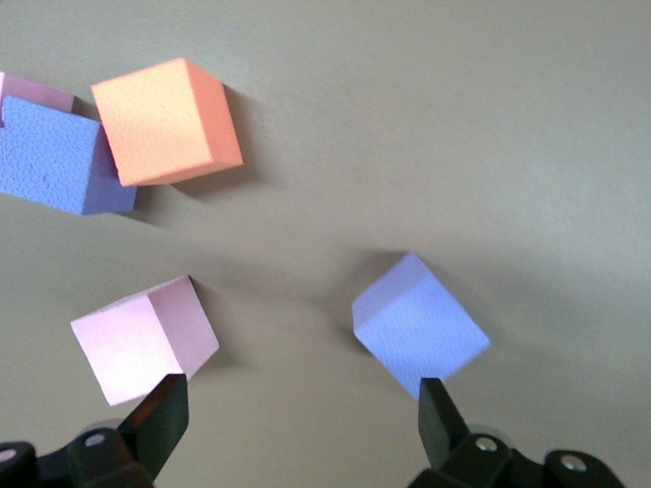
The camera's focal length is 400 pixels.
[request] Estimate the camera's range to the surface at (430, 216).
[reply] 28.7 cm
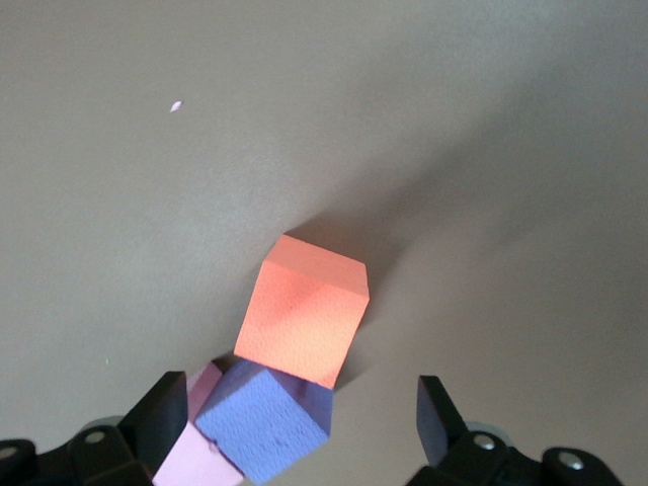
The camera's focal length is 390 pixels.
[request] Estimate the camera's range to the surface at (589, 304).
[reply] 26.5 cm
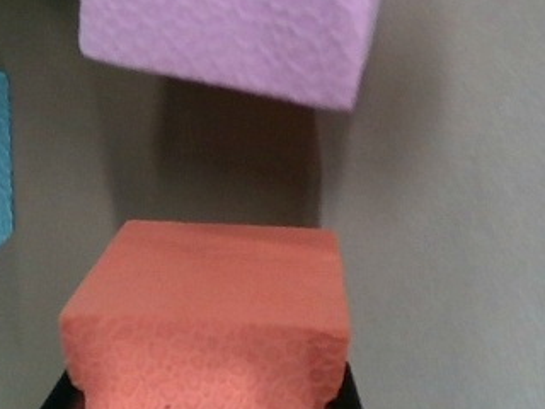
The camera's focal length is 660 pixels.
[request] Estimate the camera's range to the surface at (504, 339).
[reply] 21.2 cm
